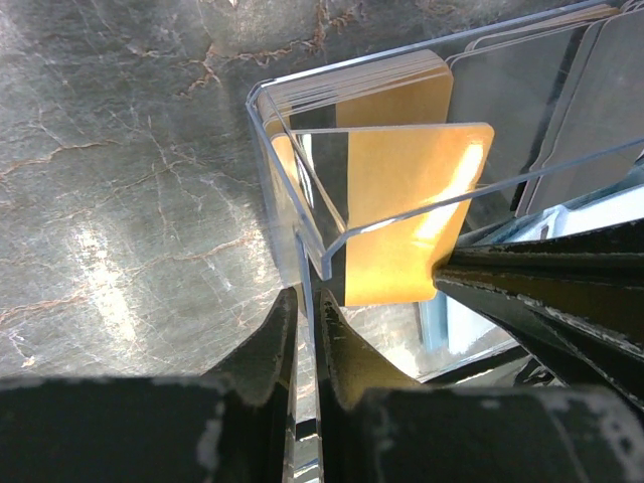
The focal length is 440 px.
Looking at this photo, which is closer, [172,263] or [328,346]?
[328,346]

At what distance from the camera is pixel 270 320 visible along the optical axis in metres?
0.110

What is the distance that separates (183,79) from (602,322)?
0.117m

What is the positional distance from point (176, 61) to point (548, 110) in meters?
0.133

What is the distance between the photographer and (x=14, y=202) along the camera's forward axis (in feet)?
0.385

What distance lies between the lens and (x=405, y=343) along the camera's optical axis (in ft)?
0.947

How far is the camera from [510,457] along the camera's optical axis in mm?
30

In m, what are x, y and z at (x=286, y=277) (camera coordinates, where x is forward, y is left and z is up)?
(0.188, 0.016, -0.015)

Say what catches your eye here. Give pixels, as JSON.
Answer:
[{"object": "clear plastic tray", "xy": [282, 201]}]

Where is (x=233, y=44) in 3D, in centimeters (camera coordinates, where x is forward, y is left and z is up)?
(11.0, 2.3, 5.0)

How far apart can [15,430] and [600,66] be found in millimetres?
194

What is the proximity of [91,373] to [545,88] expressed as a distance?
0.213m

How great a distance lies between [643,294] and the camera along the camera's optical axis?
9.7 cm

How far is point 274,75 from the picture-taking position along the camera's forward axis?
0.121 m

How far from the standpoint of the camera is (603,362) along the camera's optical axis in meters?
0.117

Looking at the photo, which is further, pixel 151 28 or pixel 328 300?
pixel 328 300

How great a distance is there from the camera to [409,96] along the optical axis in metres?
0.121
